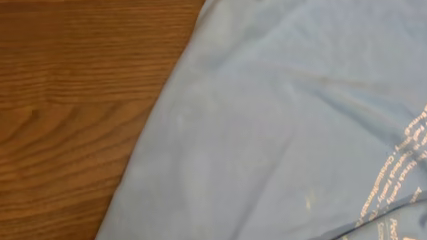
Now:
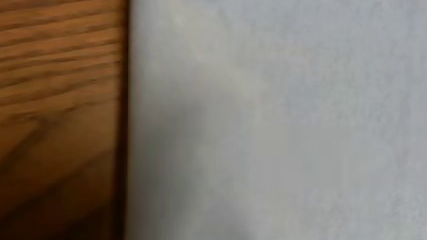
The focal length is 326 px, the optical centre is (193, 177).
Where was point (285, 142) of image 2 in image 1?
[257, 123]
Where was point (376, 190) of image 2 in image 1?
[301, 152]
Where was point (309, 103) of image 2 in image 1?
[271, 108]
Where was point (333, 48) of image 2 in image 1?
[287, 86]
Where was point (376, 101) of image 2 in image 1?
[306, 112]
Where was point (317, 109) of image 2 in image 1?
[275, 111]
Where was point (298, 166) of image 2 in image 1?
[262, 134]
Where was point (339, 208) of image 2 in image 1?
[280, 156]
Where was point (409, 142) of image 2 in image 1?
[322, 133]
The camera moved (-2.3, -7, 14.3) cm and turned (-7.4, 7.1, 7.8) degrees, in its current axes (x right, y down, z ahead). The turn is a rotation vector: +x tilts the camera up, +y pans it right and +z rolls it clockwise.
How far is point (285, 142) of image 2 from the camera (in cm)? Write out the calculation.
Match in image 1: (257, 123)
Lens distortion: small
With the camera's turn undone = (257, 123) rotated by (7.4, -7.1, -7.8) degrees = (206, 74)
Shift in x = 206 - 285 = -79 px
Pixels from centre = 206 - 193 = 13 px
Depth = (focal length * move right - pixels from centre * move ahead) / shift = (326 * (-2.3) - 13 * 14.3) / (-79) = (-749.8 - 185.9) / (-79) = -935.7 / (-79) = 11.8 cm
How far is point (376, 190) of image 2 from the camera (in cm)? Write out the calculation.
Match in image 1: (301, 152)
Lens distortion: small
With the camera's turn undone = (301, 152) rotated by (7.4, -7.1, -7.8) degrees = (252, 99)
Shift in x = 252 - 376 = -124 px
Pixels from centre = 252 - 193 = 59 px
Depth = (focal length * move right - pixels from centre * move ahead) / shift = (326 * (-2.3) - 59 * 14.3) / (-124) = (-749.8 - 843.7) / (-124) = -1593.5 / (-124) = 12.9 cm
